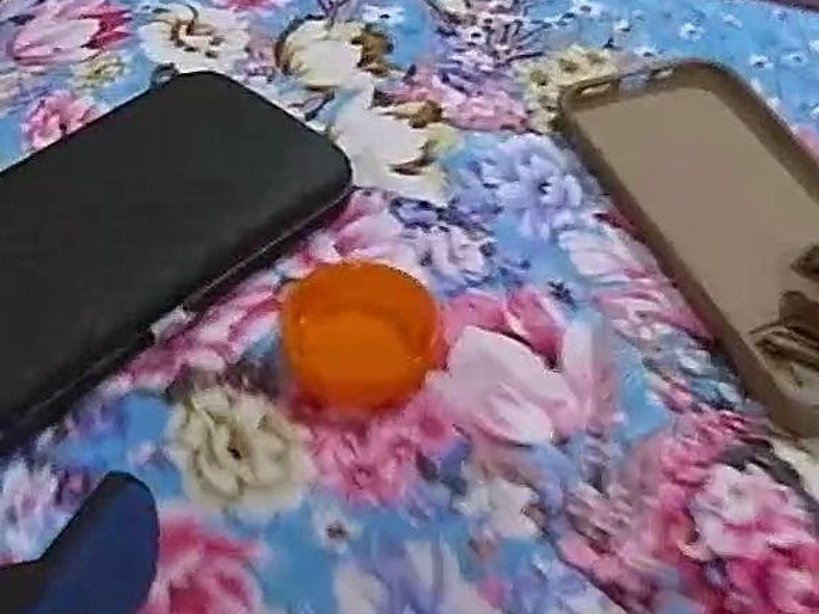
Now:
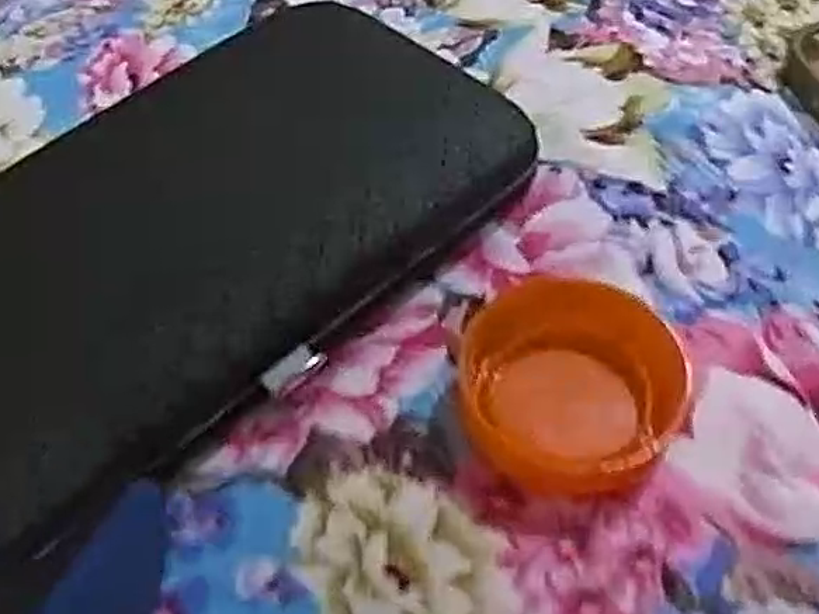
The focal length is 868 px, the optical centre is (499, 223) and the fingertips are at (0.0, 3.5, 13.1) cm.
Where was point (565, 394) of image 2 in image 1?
[357, 341]
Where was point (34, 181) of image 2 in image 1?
out of view
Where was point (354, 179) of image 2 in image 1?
[219, 197]
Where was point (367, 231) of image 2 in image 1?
[226, 231]
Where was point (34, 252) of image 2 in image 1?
out of view
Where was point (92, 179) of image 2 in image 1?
[33, 195]
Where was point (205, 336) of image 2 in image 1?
[114, 300]
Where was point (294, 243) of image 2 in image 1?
[176, 239]
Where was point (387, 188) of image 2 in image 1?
[242, 204]
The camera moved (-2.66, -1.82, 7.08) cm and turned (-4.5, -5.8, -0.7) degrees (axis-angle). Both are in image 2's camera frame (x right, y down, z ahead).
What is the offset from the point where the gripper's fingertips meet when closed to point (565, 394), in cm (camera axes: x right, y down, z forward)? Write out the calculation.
In image 1: (357, 341)
Lens distortion: small
Corrected for the turn = (357, 341) rotated by (4.5, 5.8, 0.7) degrees = (446, 270)
Disparity in y = 270 − 394 = -124 px
Pixels from centre = 270 − 223 = 47 px
Depth = (focal length × move down − pixels from centre × move ahead) ÷ disparity = (868 × (-1.82) − 47 × 7.08) ÷ (-124) = (-1579.76 − 332.76) ÷ (-124) = -1912.52 ÷ (-124) = 15.4 cm
Right of the camera = (x − centre x) × depth ÷ focal length = (565 − 499) × 15.4 ÷ 868 = 1.2 cm
Down from the camera = (y − centre y) × depth ÷ focal length = (394 − 223) × 15.4 ÷ 868 = 3.0 cm
From the fingertips = (right, down, depth) − fingertips = (1.2, 3.0, 15.4) − (0.0, 3.5, 13.1) = (1.2, -0.5, 2.3) cm
If I closed now, would that point be between the fingertips? no
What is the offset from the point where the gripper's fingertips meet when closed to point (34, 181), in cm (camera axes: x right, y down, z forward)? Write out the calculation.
In image 1: out of view, so can't triangulate
Depth ≈ 16.6 cm
Right of the camera ≈ -9.9 cm
Down from the camera ≈ -0.9 cm
From the fingertips = (right, down, depth) − fingertips = (-9.9, -0.9, 16.6) − (0.0, 3.5, 13.1) = (-9.9, -4.4, 3.5) cm
If I closed now, would that point be between the fingertips? no
